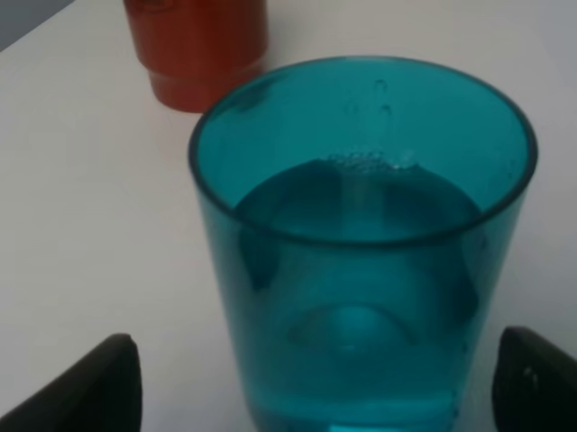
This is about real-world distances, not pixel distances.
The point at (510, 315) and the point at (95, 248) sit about 180 millimeters from each other.
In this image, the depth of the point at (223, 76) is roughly 330 millimeters.
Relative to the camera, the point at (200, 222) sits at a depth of 263 millimeters.
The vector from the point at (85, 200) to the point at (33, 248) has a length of 38 millimeters.
